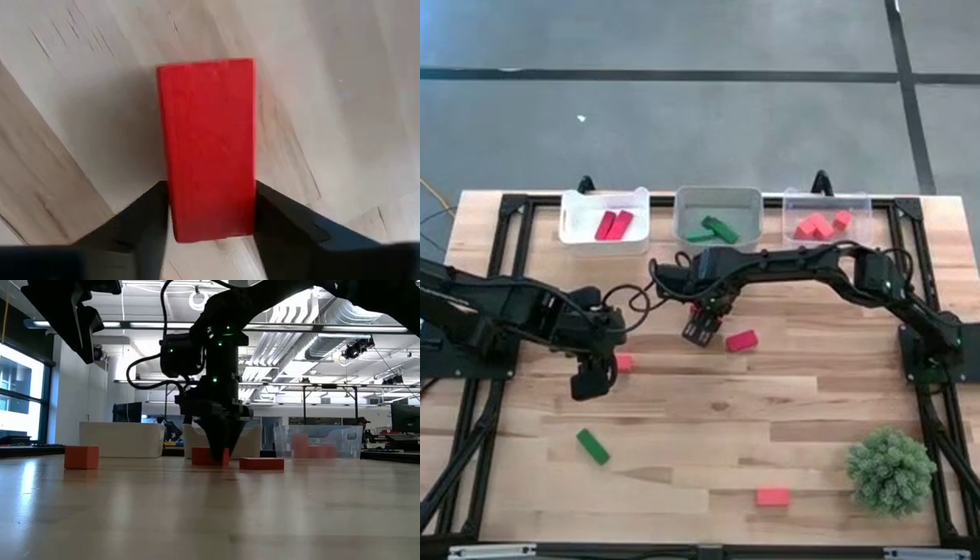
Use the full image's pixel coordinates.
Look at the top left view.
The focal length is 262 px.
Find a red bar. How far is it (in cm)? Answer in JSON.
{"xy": [207, 145], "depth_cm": 8.0}
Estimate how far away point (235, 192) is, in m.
0.09
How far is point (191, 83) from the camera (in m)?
0.07
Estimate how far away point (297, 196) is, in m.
0.12
